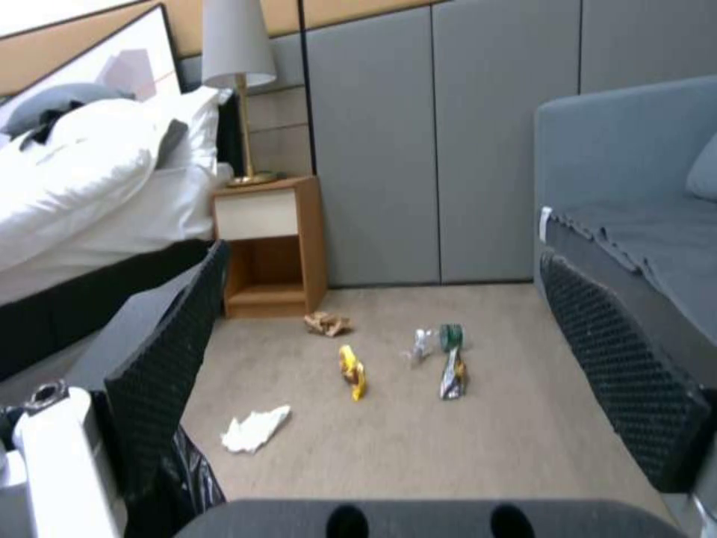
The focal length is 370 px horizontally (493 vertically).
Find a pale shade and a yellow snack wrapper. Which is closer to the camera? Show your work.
Pale shade: at (235, 43), depth ≈ 142.5 cm
Yellow snack wrapper: at (352, 368), depth ≈ 107.2 cm
Depths: 107.2 < 142.5
Closer to the camera: yellow snack wrapper
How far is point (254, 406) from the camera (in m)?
1.01
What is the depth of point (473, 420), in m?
0.86
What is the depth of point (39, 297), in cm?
91.7
